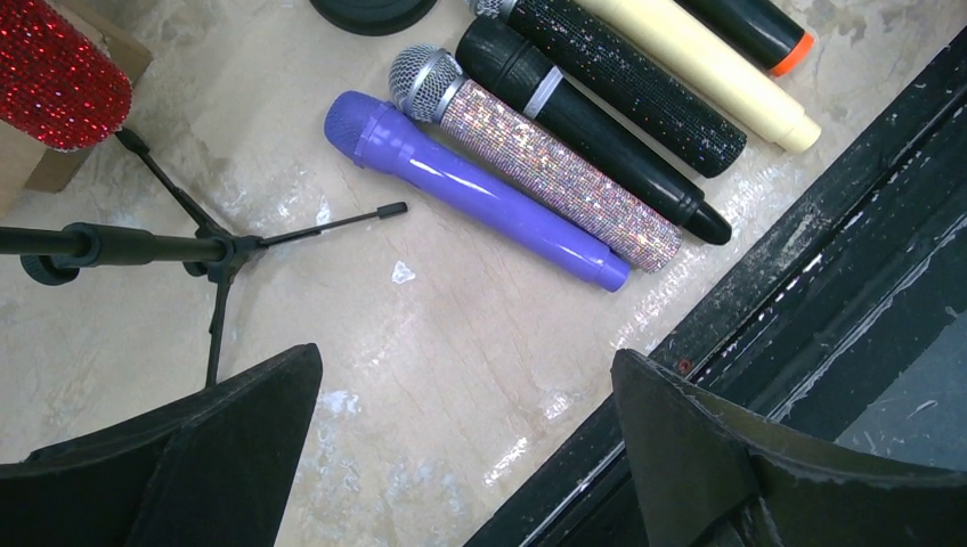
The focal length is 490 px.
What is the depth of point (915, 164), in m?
0.38
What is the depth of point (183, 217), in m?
0.36
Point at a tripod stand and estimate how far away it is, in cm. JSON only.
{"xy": [89, 245], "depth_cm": 21.2}
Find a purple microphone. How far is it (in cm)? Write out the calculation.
Position in the image: (371, 131)
Endpoints: (331, 106), (612, 291)
Size in the image = √((612 - 331)² + (291 - 106)²) = 336 px
Actual size ≈ 22.9 cm
Distance = focal length · actual size / size in the image = 490 · 22.9 / 336 = 33.4 cm
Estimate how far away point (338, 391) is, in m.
0.37
